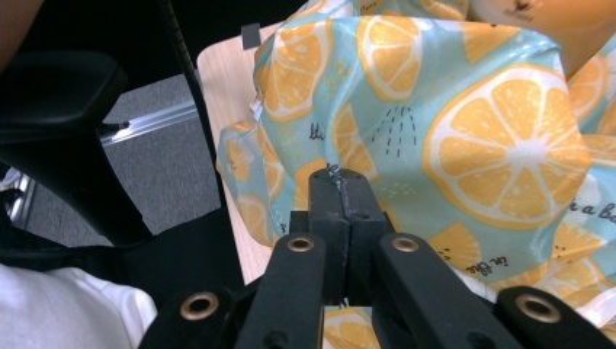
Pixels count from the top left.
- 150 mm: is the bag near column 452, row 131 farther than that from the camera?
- no
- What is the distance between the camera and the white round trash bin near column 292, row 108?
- I'd need a view that shows the white round trash bin, and this one doesn't.
